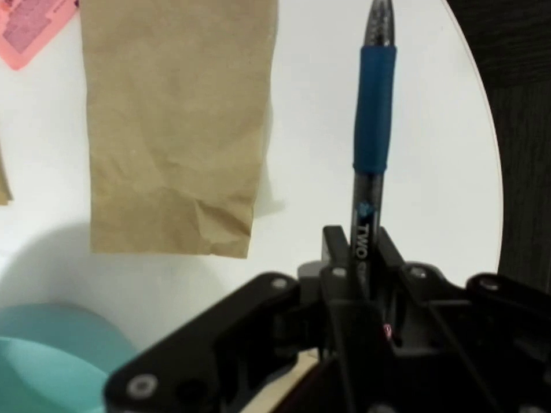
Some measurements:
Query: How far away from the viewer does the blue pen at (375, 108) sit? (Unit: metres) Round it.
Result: 0.14
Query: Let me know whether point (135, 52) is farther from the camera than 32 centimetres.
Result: no
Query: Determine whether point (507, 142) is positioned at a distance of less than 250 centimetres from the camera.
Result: yes
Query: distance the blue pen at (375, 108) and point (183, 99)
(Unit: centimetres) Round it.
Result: 15
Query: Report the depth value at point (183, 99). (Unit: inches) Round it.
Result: 10
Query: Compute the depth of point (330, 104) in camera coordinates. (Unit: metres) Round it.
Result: 0.26
